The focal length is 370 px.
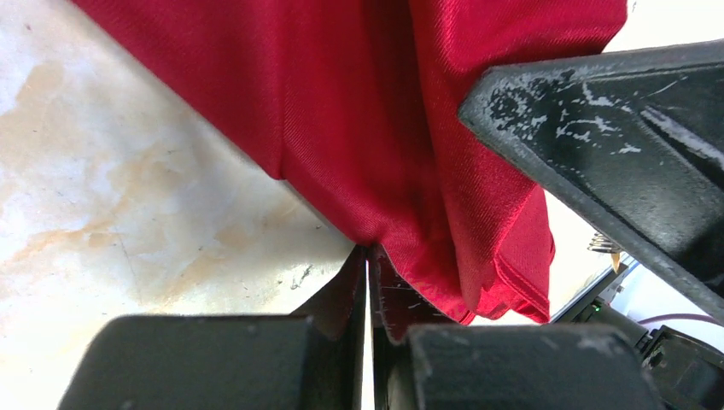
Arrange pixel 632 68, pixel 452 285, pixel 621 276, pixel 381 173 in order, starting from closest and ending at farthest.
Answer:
1. pixel 632 68
2. pixel 381 173
3. pixel 452 285
4. pixel 621 276

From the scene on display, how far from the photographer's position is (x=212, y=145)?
0.318 ft

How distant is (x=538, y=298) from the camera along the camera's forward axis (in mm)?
202

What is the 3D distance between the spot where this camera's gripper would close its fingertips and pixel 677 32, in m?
0.272

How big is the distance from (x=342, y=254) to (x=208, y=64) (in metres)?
0.085

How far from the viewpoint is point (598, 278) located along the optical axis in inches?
17.69

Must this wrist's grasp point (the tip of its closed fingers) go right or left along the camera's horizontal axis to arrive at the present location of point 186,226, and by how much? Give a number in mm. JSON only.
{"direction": "left", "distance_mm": 51}

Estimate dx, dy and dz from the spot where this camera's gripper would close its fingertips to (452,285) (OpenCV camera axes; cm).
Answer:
(4.0, 1.9, 2.7)

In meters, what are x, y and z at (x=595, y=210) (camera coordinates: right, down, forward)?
(0.050, 0.001, 0.080)

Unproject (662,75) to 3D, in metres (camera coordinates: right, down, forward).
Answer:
(0.058, -0.026, 0.072)

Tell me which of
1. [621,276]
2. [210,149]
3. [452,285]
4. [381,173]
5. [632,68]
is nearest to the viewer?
[632,68]

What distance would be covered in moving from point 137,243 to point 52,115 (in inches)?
1.43

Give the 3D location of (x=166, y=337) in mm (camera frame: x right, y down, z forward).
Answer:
(-18, 12, 32)

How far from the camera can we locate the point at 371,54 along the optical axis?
0.353 feet

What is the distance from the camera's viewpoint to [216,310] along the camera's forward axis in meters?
0.122

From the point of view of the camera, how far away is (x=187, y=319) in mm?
34

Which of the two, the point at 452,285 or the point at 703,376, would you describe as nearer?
the point at 452,285

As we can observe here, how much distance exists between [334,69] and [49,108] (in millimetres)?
66

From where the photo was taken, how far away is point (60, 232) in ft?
0.278

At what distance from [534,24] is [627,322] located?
0.456 meters

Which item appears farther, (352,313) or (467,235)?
(467,235)

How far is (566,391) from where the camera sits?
29mm

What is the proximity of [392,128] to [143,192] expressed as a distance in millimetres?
75

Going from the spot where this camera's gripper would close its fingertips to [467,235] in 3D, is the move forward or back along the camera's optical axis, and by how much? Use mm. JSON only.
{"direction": "back", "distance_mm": 33}

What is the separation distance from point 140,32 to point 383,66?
6.3 cm

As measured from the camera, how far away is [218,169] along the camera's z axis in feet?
0.331
